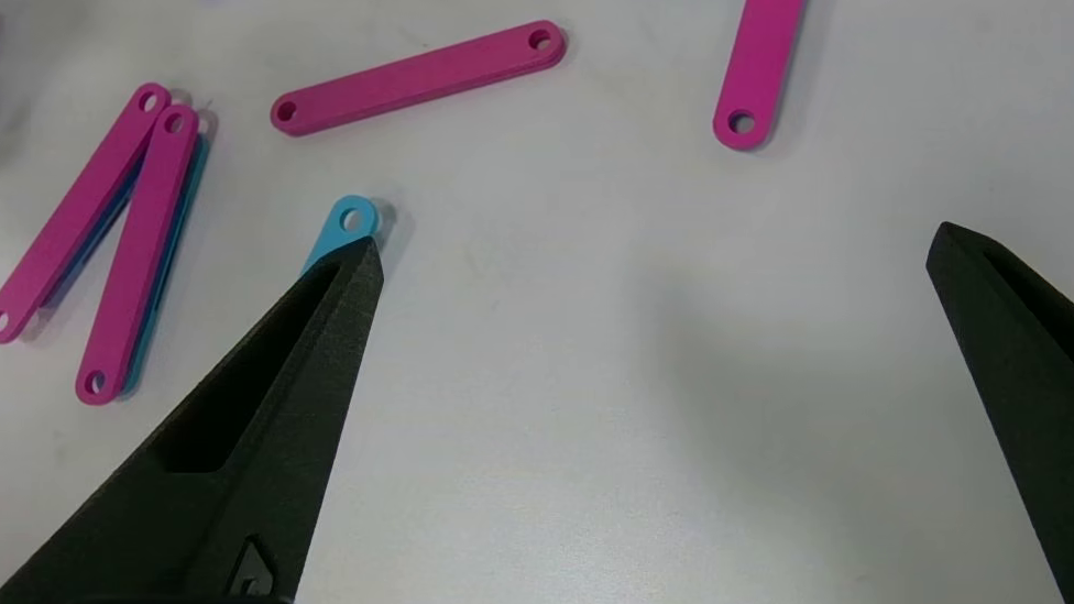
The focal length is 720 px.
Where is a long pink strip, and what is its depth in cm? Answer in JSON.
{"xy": [764, 45], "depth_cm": 25.4}
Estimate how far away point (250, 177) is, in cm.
30.4
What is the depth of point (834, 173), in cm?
25.0
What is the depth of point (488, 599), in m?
0.239
